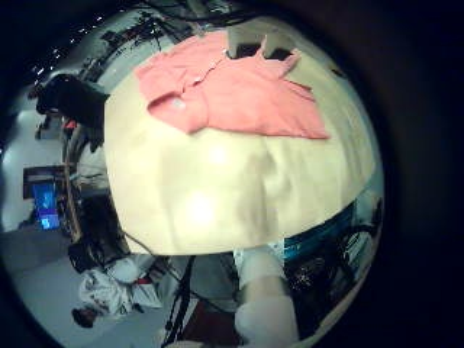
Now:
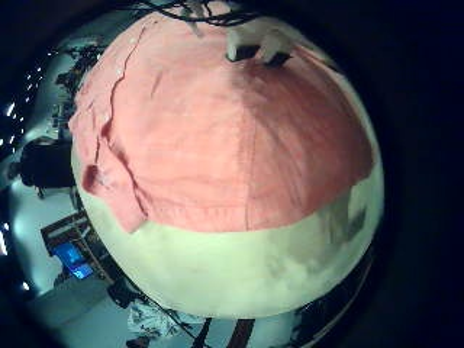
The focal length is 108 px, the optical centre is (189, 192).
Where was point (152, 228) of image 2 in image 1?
[204, 134]
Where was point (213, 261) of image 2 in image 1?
[236, 153]
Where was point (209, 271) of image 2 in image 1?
[230, 162]
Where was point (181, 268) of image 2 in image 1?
[210, 164]
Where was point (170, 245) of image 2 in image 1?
[211, 144]
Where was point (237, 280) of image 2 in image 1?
[245, 170]
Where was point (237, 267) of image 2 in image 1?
[247, 158]
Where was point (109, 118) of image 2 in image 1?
[200, 80]
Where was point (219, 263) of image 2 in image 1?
[238, 154]
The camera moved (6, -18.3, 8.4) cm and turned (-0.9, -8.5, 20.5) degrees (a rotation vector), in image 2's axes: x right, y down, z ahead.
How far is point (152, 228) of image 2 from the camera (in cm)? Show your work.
Same point in image 1: (204, 134)
Lens distortion: too large to triangulate
Depth ≈ 12.7 cm
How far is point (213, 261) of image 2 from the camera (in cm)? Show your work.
Same point in image 1: (236, 153)
Lens distortion: too large to triangulate
Depth ≈ 9.9 cm
